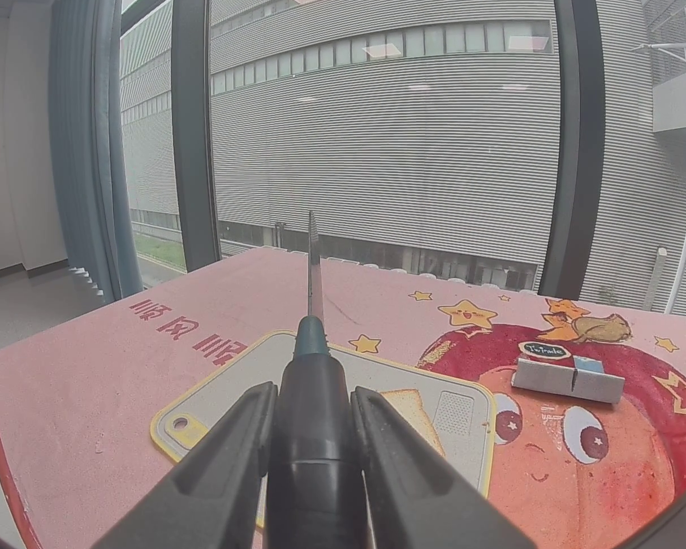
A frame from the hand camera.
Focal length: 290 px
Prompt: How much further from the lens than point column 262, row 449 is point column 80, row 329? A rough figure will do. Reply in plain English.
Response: 26 cm, approximately.

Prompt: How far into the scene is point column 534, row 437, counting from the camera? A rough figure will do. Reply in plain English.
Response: About 22 cm.

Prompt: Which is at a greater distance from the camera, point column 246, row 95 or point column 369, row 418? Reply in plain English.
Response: It would be point column 246, row 95.

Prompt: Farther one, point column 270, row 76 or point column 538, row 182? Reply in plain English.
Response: That would be point column 270, row 76.

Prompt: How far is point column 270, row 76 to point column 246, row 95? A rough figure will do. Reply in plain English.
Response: Roughly 15 cm in a straight line.

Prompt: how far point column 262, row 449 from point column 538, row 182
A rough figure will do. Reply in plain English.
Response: Straight line: 92 cm.

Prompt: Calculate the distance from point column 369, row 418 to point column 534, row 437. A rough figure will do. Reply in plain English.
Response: Around 23 cm.

